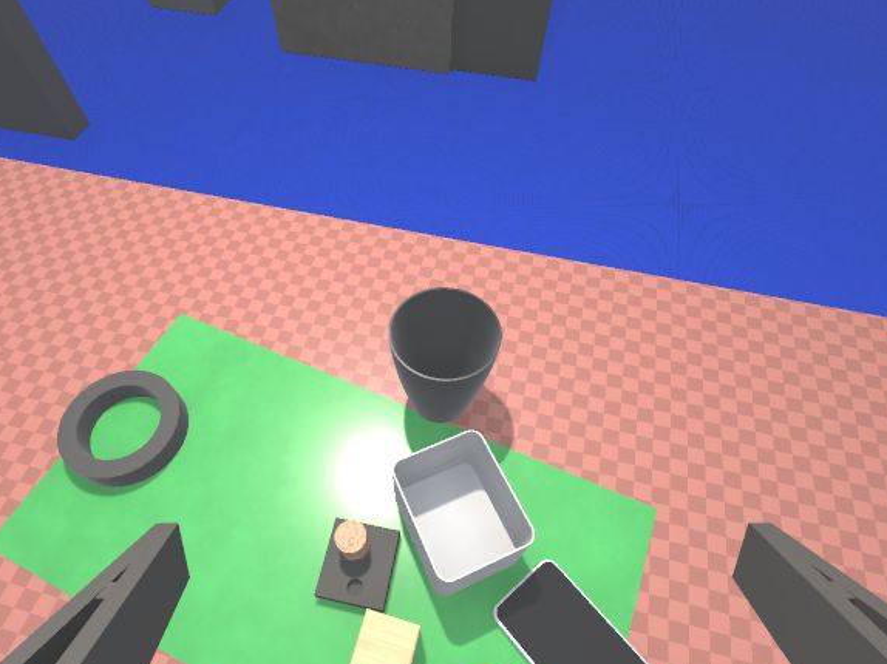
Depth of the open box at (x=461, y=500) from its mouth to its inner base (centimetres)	7.1 cm
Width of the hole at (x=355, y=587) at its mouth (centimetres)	1.3 cm
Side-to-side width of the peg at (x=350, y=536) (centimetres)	2.5 cm
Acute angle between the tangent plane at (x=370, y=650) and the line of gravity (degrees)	90°
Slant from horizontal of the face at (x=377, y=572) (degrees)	0°
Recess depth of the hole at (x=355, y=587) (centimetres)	0.6 cm
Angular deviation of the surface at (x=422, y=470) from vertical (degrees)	0°
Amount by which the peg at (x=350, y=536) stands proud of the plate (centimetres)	3.0 cm
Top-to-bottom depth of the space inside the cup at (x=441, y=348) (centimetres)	10.9 cm
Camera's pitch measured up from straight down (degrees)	35°
